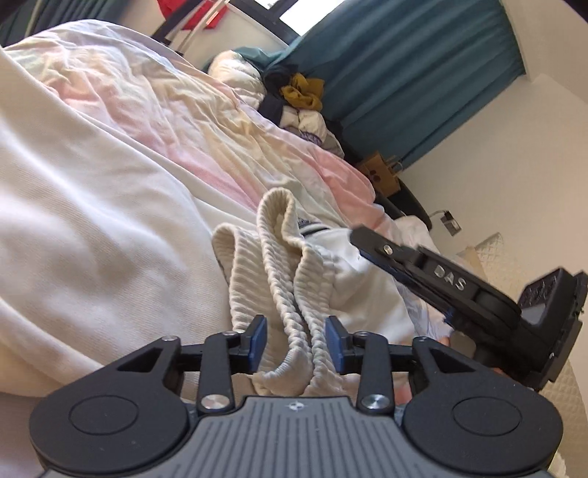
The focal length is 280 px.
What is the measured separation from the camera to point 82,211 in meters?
0.130

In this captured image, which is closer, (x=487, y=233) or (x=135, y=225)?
(x=135, y=225)

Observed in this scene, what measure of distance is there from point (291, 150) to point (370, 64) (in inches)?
54.07

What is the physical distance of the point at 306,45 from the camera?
1159 mm

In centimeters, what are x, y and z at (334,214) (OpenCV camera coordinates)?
(8.1, -8.7, 58.5)

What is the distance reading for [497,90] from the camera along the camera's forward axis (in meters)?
1.555

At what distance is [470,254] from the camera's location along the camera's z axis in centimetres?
141.2

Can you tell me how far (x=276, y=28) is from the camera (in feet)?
4.013

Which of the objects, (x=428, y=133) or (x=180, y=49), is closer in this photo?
(x=180, y=49)

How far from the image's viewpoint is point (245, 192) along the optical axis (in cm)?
37.8

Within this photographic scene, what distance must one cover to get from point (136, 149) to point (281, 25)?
1.632 m

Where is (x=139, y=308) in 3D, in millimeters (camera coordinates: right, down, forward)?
(-92, 31, 138)

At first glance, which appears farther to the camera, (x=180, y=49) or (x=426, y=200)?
(x=426, y=200)

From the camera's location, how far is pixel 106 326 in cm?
11.4

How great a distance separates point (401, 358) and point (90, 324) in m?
0.144

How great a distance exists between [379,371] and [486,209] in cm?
200.1

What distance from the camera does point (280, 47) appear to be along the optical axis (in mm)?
1266

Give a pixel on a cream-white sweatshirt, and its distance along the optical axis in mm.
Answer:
[92,228], 131 mm
